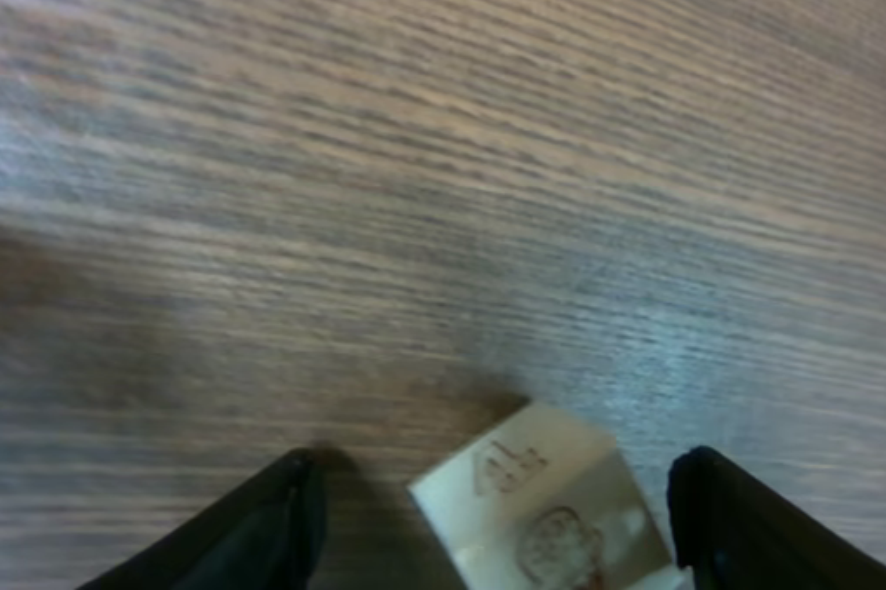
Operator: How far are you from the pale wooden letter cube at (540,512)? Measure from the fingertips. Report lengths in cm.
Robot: Around 1.1 cm, I'd say.
